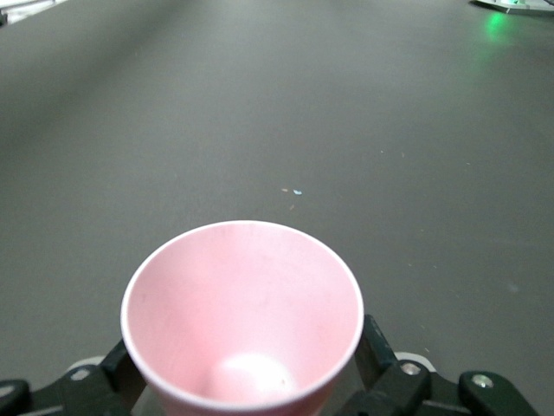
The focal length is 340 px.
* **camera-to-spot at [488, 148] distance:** 35.0 centimeters
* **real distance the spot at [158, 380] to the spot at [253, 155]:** 22.9 centimeters
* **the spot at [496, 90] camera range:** 47.1 centimeters
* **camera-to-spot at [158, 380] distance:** 10.0 centimeters
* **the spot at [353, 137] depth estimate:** 34.3 centimeters
